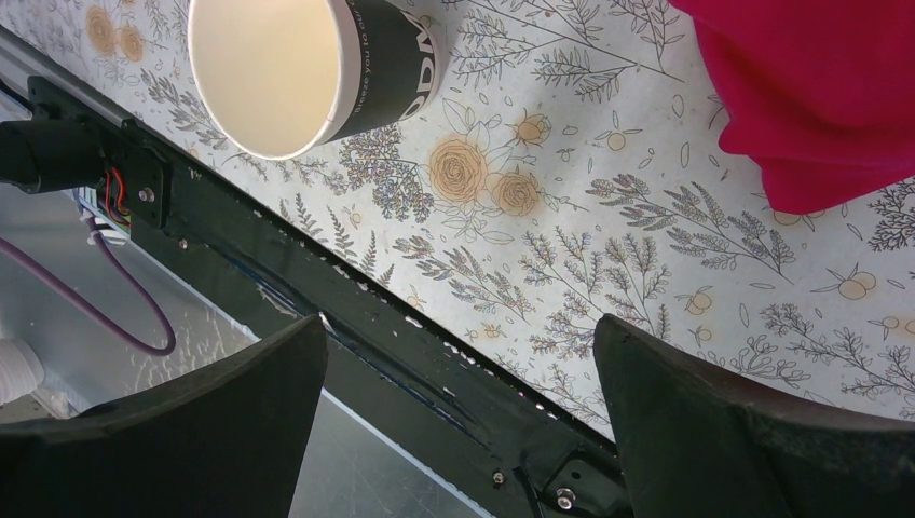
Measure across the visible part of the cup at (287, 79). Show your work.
True span ≈ 12.6 cm
Edges: (194, 79), (439, 79)
Span in pixels = 439 - 194 = 245 px
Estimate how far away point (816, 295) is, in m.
0.23
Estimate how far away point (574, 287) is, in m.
0.29
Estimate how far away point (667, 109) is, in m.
0.23
